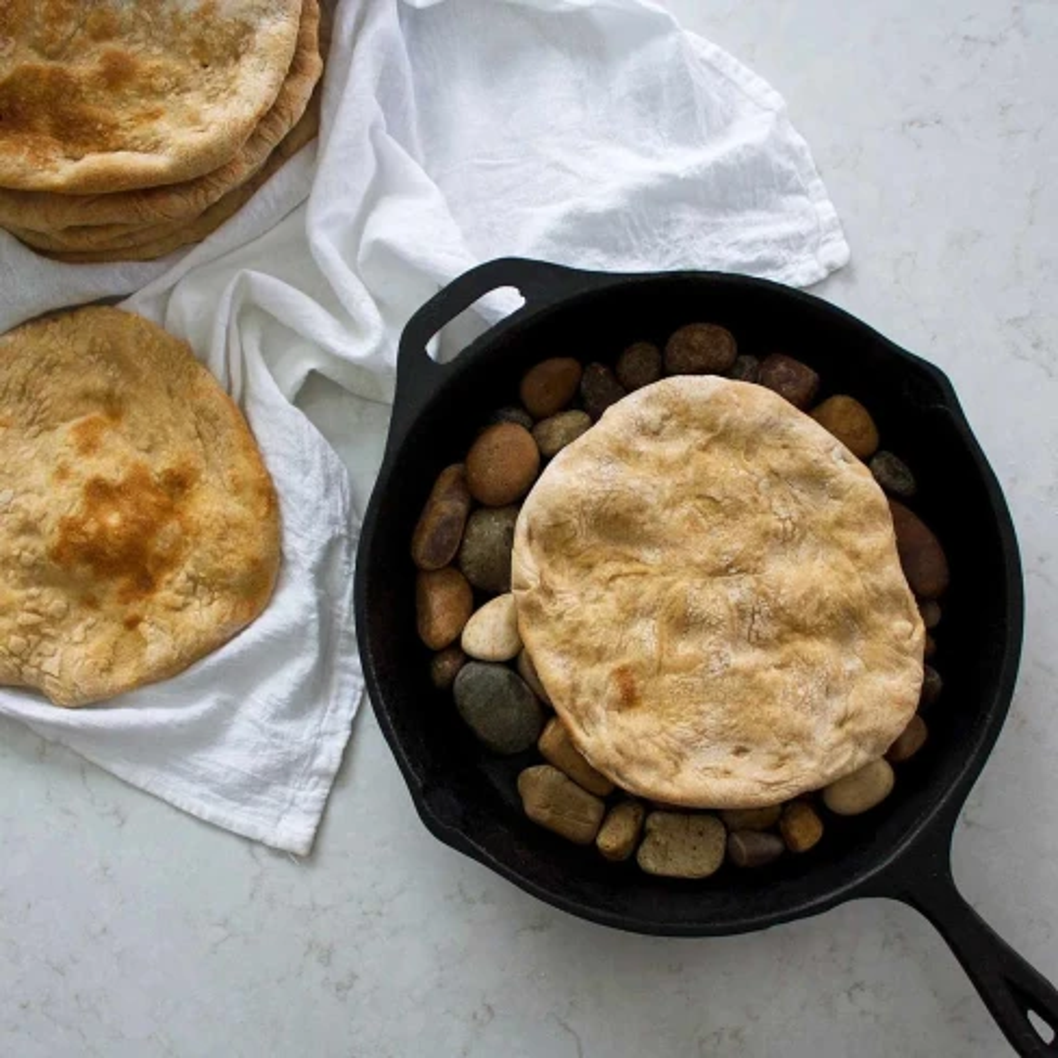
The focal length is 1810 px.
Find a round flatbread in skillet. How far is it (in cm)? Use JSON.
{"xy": [718, 599], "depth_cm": 84.1}
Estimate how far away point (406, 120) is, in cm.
95.4
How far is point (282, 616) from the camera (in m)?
0.92
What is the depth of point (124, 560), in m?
0.90
